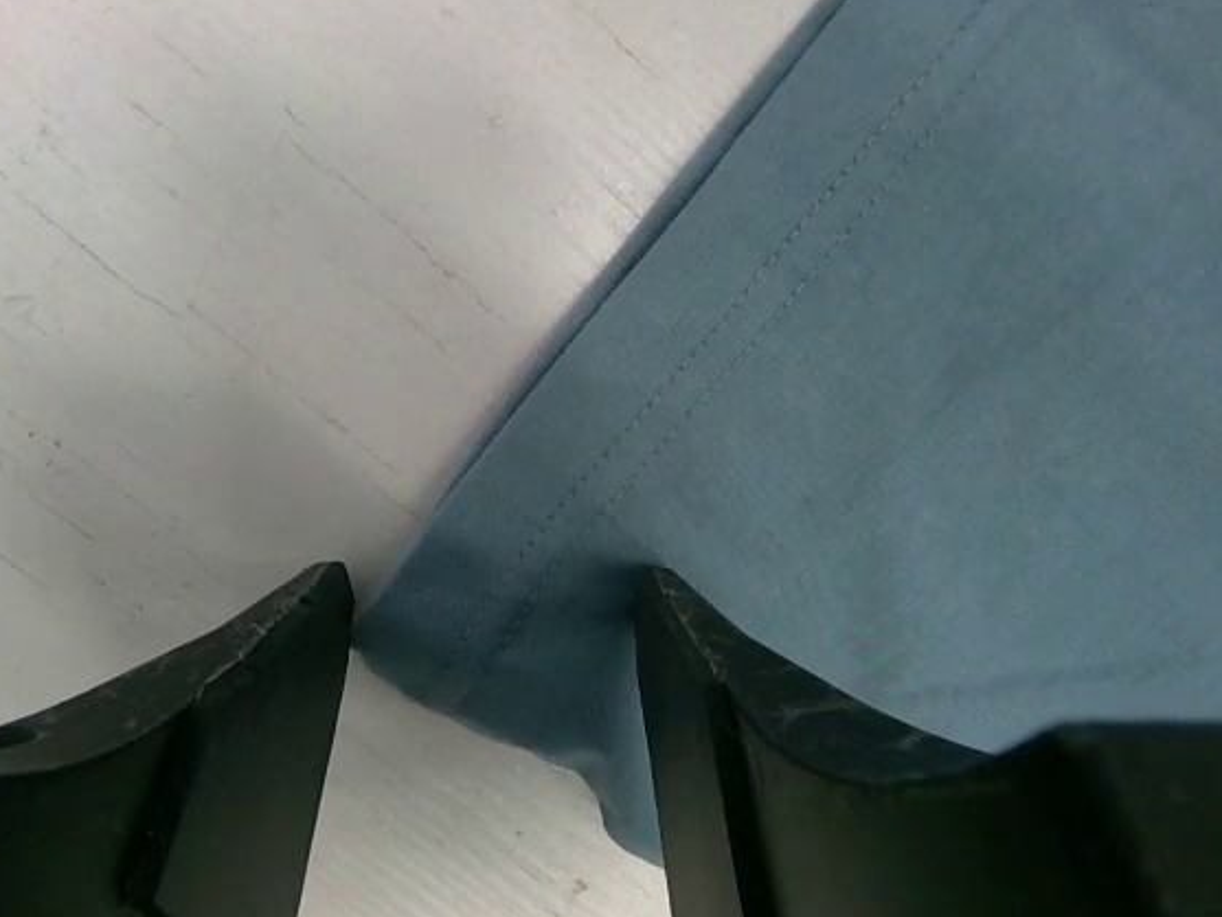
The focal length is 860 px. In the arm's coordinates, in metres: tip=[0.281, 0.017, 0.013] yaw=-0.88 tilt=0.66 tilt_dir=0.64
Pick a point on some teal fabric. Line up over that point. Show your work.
Teal fabric: pixel (904, 393)
Where the gripper would land: (490, 585)
Error right in the image ≈ 0.068 m
Error up in the image ≈ 0.033 m
Image right, in the arm's axes = (cos(yaw), sin(yaw)) = (cos(-0.88), sin(-0.88)) = (0.637, -0.771)
Image up, in the arm's axes = (-sin(yaw), cos(yaw)) = (0.771, 0.637)
Move = error right × image right + error up × image up = 0.068 × (0.637, -0.771) + 0.033 × (0.771, 0.637) = (0.069, -0.031) m
Target = tip + move = (0.281, 0.017) + (0.069, -0.031) = (0.350, -0.014) m
Distance to move = √(0.069² + (-0.031)²) = 0.076 m
Lined up already (within 0.02 m)? 0.076 ≥ 0.02, so no
